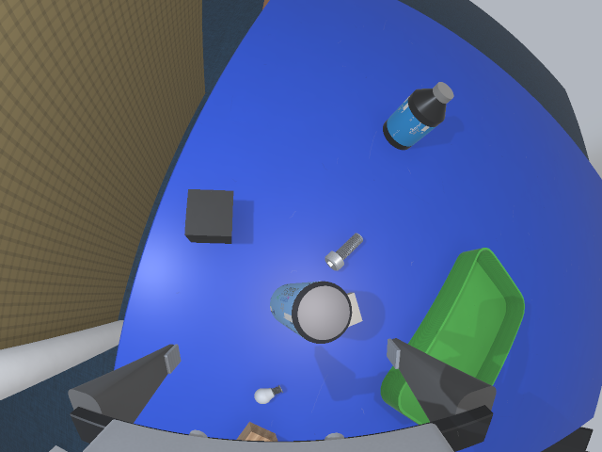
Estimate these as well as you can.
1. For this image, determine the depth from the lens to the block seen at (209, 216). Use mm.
Its depth is about 293 mm.
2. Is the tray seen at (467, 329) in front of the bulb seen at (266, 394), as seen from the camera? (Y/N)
N
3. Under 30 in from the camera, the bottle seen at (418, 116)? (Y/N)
Y
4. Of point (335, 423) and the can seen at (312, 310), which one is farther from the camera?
Point (335, 423), by depth.
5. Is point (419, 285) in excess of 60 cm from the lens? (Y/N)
N
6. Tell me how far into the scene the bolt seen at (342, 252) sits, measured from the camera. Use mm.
Somewhere near 358 mm.
